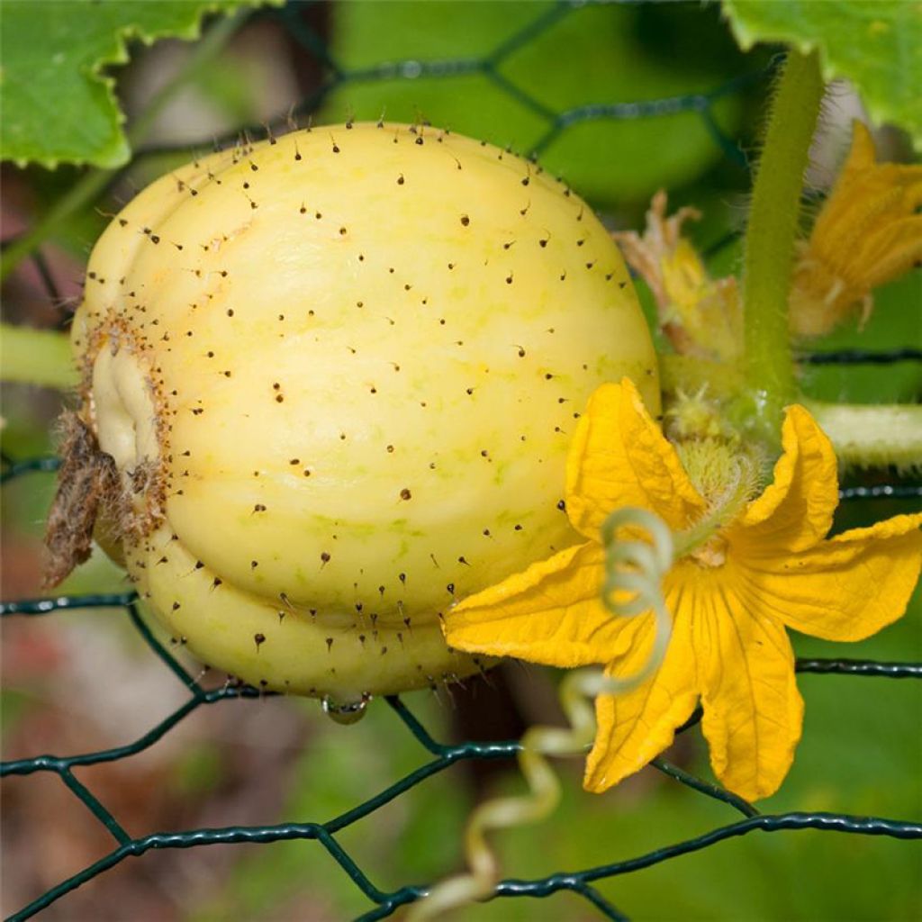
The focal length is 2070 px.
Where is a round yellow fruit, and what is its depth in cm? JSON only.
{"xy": [345, 391], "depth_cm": 23.3}
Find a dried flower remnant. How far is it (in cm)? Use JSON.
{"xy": [684, 285], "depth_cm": 27.2}
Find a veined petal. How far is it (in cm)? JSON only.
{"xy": [646, 701], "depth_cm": 23.4}
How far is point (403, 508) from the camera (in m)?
0.23
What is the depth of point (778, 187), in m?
0.26
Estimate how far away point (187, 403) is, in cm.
23.9
